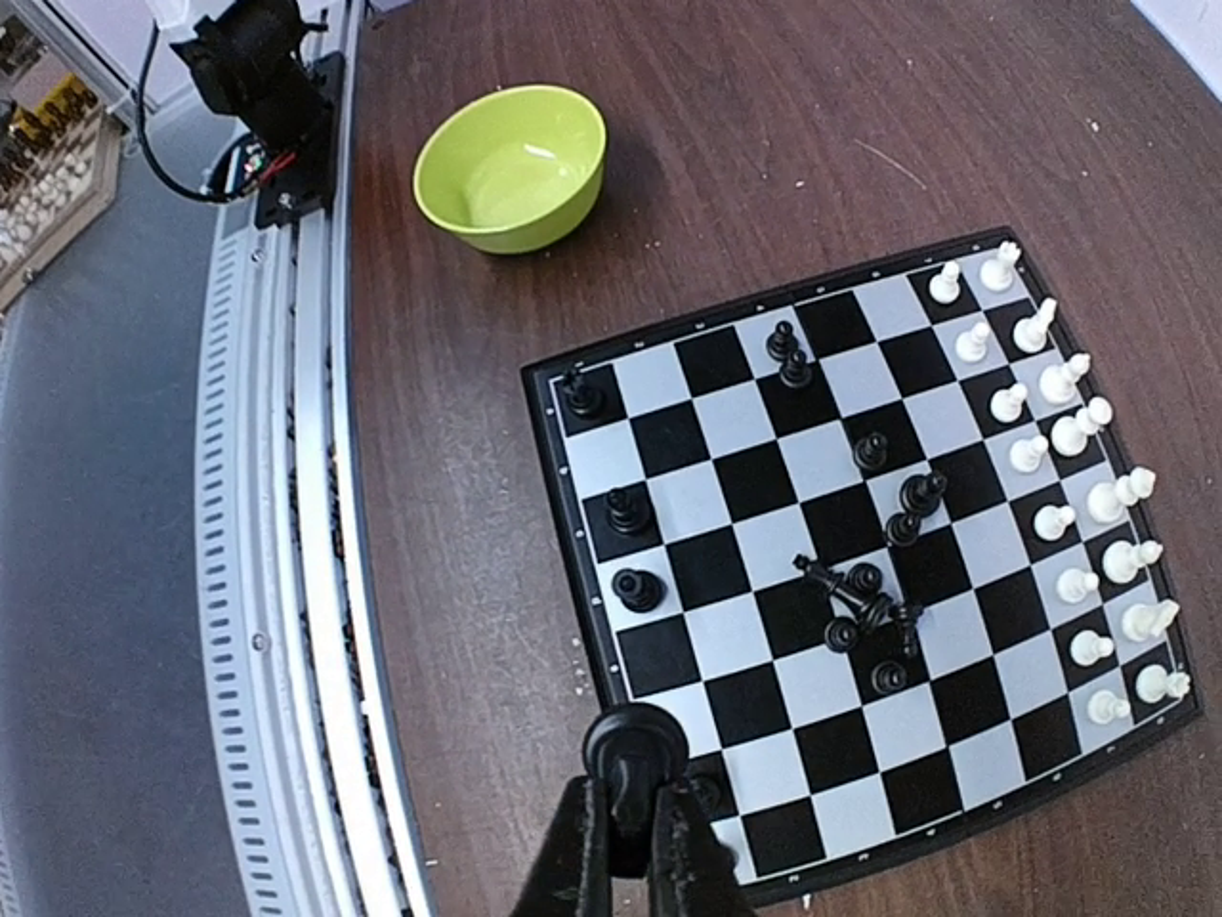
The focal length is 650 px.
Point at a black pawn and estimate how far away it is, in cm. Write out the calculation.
Location: (638, 587)
Edge pixels: (613, 591), (663, 591)
Size in pixels = 663 − 613 = 50 px
True size ≈ 2.2 cm
Depth = focal length × true size ÷ size in pixels = 650 × 2.2 ÷ 50 = 28.6 cm
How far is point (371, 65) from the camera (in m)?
0.469
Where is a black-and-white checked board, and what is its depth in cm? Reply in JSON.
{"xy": [846, 782], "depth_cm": 24.2}
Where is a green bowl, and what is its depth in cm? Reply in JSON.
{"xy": [506, 180], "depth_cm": 37.5}
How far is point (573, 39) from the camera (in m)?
0.427
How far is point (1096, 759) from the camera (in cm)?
21.9
